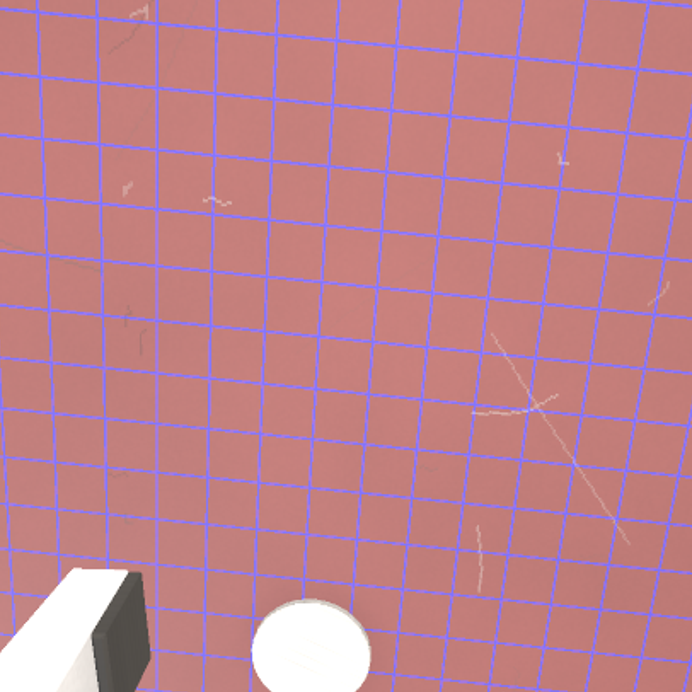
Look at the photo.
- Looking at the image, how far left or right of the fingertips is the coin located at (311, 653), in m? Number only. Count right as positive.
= -0.028
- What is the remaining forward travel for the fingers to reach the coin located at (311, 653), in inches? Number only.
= 1.4
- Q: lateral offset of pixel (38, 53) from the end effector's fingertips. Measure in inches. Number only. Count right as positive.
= -2.7
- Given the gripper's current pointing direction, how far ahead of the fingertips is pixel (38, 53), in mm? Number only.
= 46
